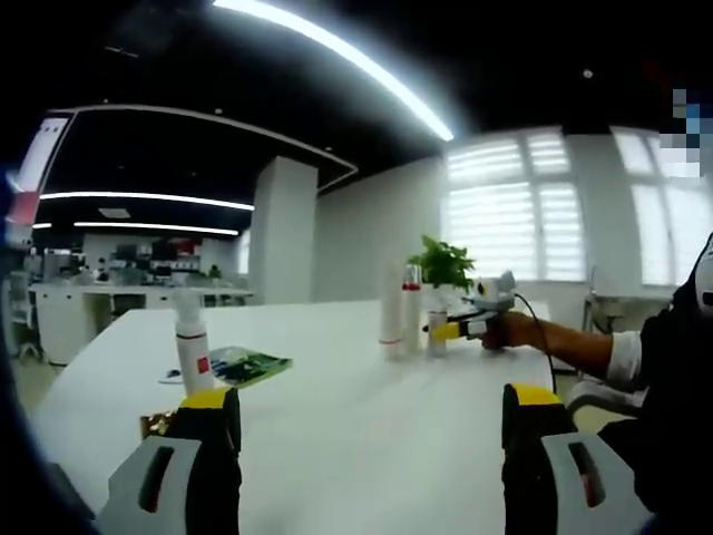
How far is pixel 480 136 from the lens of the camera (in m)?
2.25

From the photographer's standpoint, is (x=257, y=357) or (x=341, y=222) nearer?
(x=257, y=357)

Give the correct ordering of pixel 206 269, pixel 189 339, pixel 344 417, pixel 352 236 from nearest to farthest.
pixel 189 339 → pixel 344 417 → pixel 352 236 → pixel 206 269

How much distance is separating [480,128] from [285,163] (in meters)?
2.59

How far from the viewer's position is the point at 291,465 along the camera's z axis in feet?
0.42

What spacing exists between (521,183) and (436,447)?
2732 millimetres

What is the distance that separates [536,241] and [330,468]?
2.57m

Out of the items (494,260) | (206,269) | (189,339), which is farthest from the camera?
(206,269)

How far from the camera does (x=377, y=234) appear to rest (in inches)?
128.00

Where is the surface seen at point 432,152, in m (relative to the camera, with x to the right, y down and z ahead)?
(0.858, -1.710, 2.685)

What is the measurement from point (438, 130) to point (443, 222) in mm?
1086

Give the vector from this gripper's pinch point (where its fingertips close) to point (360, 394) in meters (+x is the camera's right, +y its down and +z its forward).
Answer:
(-0.006, 0.083, 0.136)

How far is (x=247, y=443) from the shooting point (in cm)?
14.3

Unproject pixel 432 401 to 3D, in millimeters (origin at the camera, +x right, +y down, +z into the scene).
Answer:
(74, 136, 238)

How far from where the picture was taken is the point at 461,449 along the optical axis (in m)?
0.15

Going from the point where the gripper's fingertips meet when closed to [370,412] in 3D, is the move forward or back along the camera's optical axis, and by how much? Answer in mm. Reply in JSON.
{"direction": "forward", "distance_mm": 93}

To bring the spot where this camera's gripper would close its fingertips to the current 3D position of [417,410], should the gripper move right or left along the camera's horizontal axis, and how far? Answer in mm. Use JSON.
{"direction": "right", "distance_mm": 55}

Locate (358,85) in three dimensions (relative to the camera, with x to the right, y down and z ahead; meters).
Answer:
(-0.096, -2.009, 1.786)

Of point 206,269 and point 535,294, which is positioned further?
point 206,269

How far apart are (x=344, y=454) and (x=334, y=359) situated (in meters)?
0.24

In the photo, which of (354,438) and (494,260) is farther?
(494,260)

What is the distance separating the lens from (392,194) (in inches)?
121.71

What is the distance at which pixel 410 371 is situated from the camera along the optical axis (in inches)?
13.21

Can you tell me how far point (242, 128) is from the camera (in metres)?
2.18

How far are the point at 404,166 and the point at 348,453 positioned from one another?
10.965 ft

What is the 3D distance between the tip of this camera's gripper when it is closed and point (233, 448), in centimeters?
8.0

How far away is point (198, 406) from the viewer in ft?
0.23
